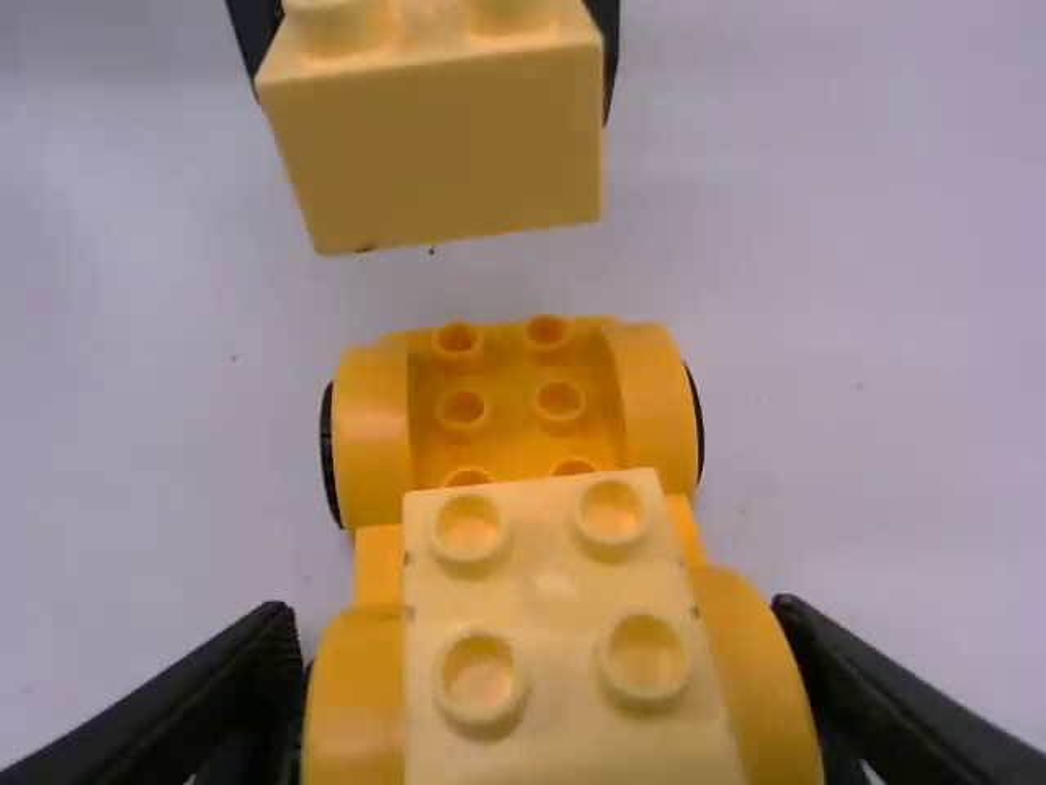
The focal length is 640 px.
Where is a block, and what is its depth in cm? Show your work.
Position in the image: (433, 121)
Endpoints: (272, 126), (600, 126)
Apparent span = 600 − 272 = 328 px
Physical span ≈ 3.2 cm
Distance from the camera = focal length × physical span / apparent span = 640 × 3.2 / 328 = 6.2 cm
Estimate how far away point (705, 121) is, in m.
0.218
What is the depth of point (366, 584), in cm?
8.7
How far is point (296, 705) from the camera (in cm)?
8.8
